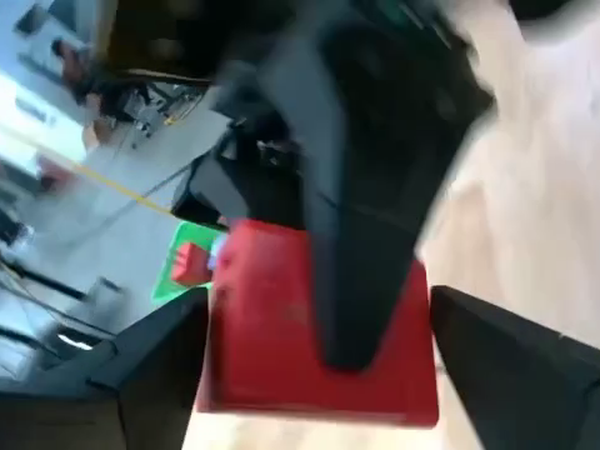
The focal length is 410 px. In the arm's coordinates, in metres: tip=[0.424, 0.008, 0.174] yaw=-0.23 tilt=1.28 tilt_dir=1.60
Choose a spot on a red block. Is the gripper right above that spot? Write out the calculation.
Red block: at (278, 363)
Going straight down, the gripper lands at: (317, 299)
Gap right in the image ≈ -0.007 m
Gap up in the image ≈ -0.020 m
Image right, in the arm's axes = (cos(yaw), sin(yaw)) = (cos(-0.23), sin(-0.23)) = (0.974, -0.228)
Image up, in the arm's axes = (-sin(yaw), cos(yaw)) = (0.228, 0.974)
Move = gap right · image right + gap up · image up = -0.007 · (0.974, -0.228) + (-0.020) · (0.228, 0.974) = (-0.011, -0.018) m
Target = tip + move = (0.424, 0.008) + (-0.011, -0.018) = (0.413, -0.010) m
Length of the move = √((-0.011)² + (-0.018)²) = 0.021 m
Lined up (within 0.02 m)? 0.021 ≥ 0.02, so no
